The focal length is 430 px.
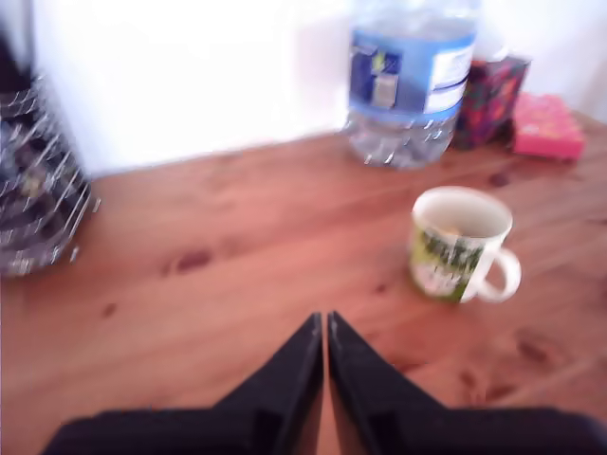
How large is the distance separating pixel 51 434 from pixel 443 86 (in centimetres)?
51.5

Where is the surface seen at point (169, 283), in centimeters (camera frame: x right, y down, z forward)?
(-13.4, 5.2, 41.9)

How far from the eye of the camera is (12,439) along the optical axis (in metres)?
0.30

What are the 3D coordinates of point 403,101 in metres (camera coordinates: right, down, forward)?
(0.119, -0.159, 0.525)

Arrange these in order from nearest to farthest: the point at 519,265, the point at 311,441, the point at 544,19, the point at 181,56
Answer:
1. the point at 311,441
2. the point at 519,265
3. the point at 181,56
4. the point at 544,19

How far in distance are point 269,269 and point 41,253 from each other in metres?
0.23

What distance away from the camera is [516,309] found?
0.40 meters

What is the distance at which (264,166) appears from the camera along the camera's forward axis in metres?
0.60

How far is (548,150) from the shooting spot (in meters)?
0.61

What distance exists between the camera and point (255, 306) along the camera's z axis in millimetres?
397

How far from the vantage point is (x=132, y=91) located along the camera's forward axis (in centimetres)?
52.4

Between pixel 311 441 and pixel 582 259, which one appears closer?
pixel 311 441

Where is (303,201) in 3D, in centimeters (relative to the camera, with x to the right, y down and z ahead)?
(-0.4, -3.7, 53.3)

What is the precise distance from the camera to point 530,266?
1.459 ft

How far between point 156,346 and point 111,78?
0.33 meters

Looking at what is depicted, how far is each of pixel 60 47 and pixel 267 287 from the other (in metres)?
0.34

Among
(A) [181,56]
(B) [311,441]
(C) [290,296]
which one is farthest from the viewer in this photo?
(A) [181,56]

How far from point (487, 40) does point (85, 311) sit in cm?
60.4

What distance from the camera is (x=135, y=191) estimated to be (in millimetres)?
545

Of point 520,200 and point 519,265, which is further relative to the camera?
point 520,200

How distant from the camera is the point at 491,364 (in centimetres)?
35.1

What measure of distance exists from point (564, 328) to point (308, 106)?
44.1 cm

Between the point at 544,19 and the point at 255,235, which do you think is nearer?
the point at 255,235
